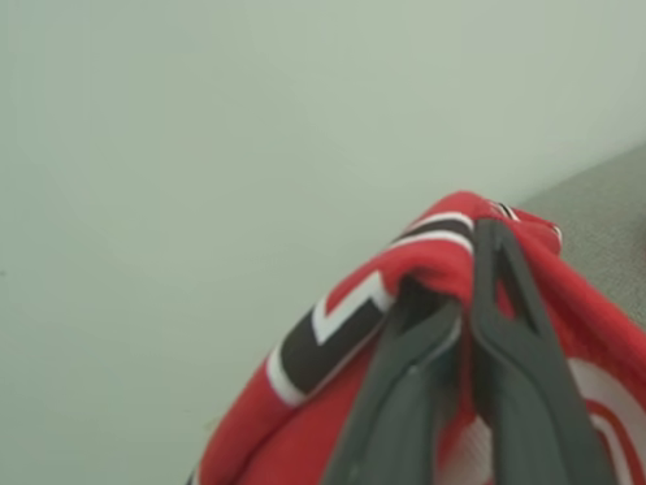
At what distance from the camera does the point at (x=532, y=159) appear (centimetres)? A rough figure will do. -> It's roughly 72cm from the lens.
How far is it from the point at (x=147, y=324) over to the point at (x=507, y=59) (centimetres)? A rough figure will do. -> Roughly 43cm.
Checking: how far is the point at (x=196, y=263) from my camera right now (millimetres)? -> The camera is 553mm from the point at (x=196, y=263).
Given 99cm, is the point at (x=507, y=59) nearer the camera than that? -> yes
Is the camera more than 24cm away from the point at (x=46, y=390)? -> yes
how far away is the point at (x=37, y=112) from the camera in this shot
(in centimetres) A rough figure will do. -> Around 45cm.
